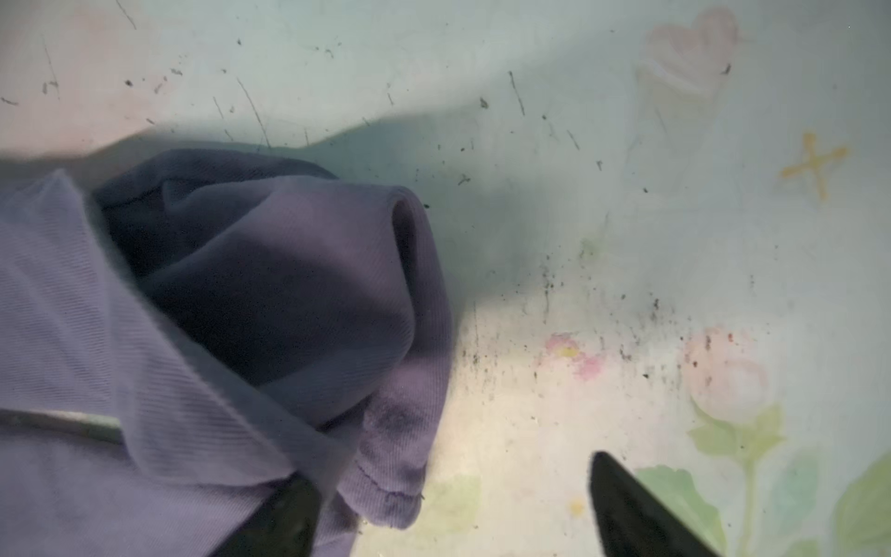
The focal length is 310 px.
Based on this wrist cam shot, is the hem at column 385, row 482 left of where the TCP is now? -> Yes
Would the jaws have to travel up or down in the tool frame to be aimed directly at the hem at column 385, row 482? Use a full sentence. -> To aim directly at the hem at column 385, row 482, the end effector must shift, in its own frame, down.
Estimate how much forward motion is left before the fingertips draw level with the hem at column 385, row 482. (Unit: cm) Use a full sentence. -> Measured along the approach axis, the fingertips are short of the hem at column 385, row 482 by 3.4cm.
